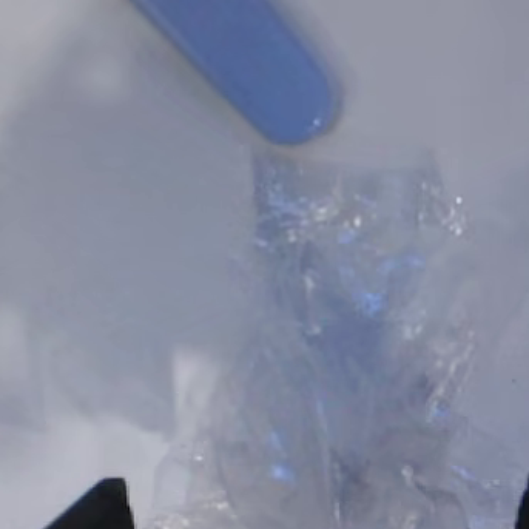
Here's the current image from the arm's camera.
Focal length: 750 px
Quick sanity check: is the crumpled plastic sheet at (x=341, y=461) closer than 60 mm to the end effector tips? Answer yes or no.
=> Yes.
